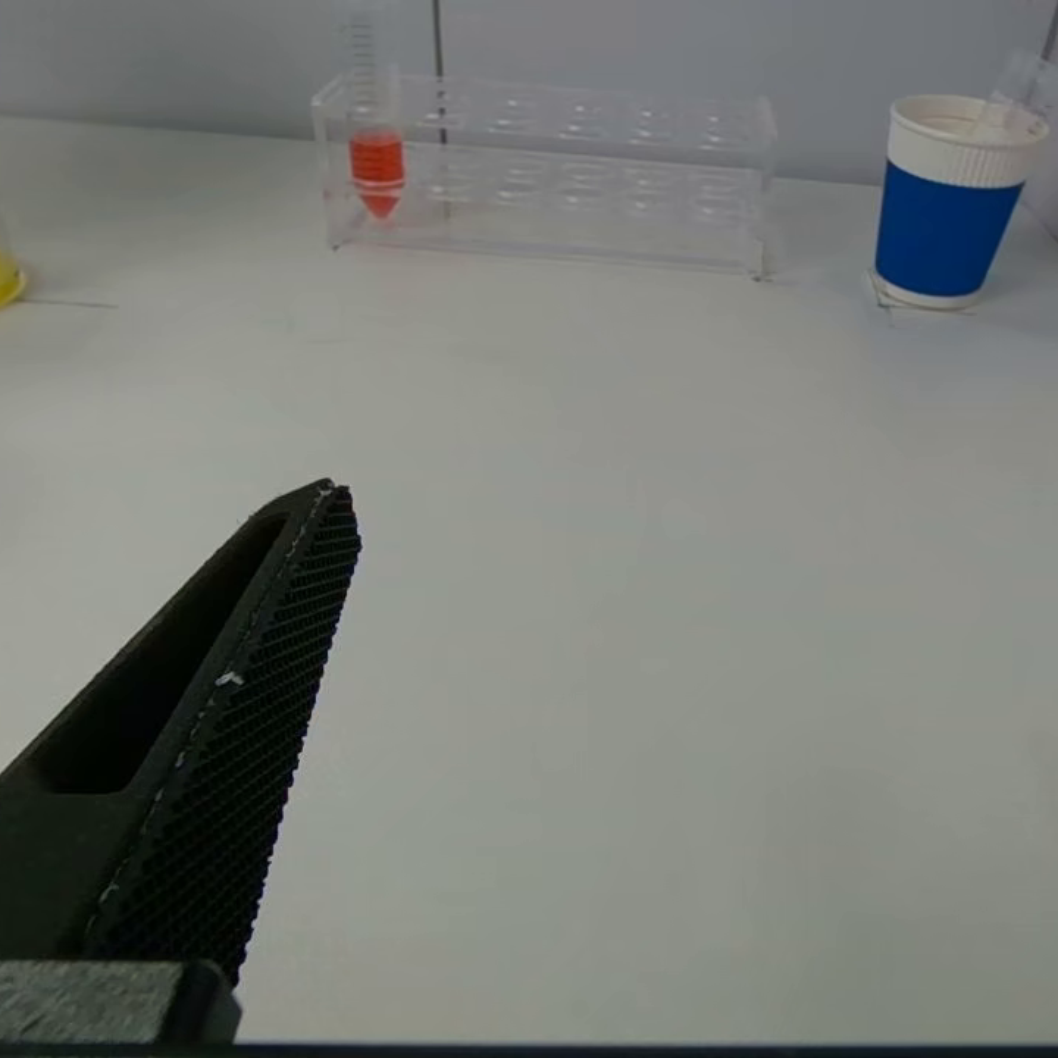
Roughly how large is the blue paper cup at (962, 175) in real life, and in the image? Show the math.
Physical size: about 11.0 cm
Edge pixels: (948, 308), (971, 98)
Size in the image = sqrt((971 - 948)^2 + (308 - 98)^2) = 211 px
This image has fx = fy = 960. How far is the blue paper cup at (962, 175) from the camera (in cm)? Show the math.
Depth = focal length * physical size / size in the image = 960 * 11.0 / 211 = 50.0 cm
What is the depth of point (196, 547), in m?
0.321
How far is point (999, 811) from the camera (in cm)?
25.9
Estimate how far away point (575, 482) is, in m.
0.364
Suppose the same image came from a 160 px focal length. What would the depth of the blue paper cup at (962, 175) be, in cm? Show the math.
Depth = focal length * physical size / size in the image = 160 * 11.0 / 211 = 8.3 cm
